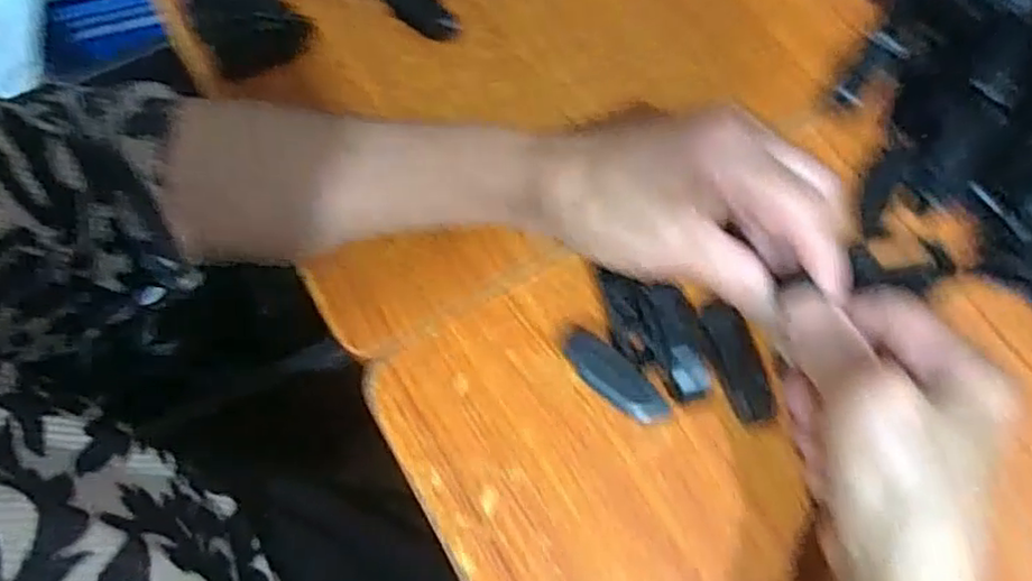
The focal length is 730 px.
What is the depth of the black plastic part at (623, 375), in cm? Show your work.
Edge pixels: (566, 334), (665, 417)
True span ~ 5.8 cm
Span in the image = sqrt((665 - 566)**2 + (417 - 334)**2) = 129 px
Distance = focal length * true span / span in the image = 730 * 5.8 / 129 = 32.8 cm
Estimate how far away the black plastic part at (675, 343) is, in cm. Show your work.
Edge pixels: (665, 284), (694, 400)
True span ~ 5.3 cm
Span in the image = sqrt((694 - 665)**2 + (400 - 284)**2) = 120 px
Distance = focal length * true span / span in the image = 730 * 5.3 / 120 = 32.2 cm
